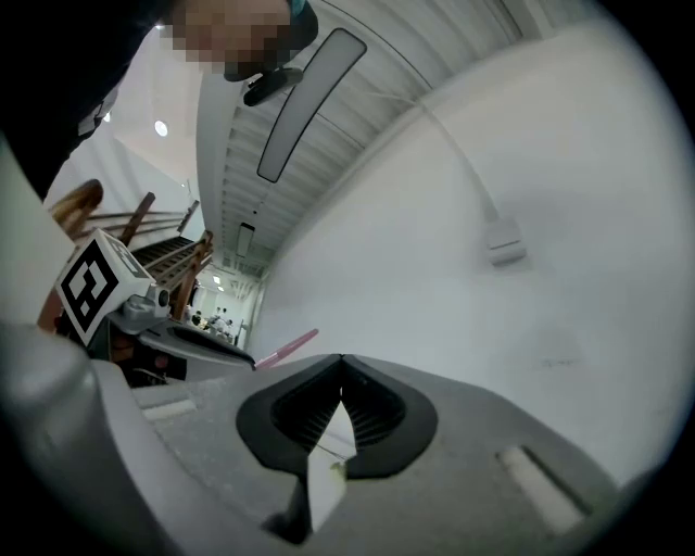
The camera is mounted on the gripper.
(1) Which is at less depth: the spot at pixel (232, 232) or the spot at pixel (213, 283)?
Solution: spot at pixel (232, 232)
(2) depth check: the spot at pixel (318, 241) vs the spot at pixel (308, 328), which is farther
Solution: spot at pixel (318, 241)
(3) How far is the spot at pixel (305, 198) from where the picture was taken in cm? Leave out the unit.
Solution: 184
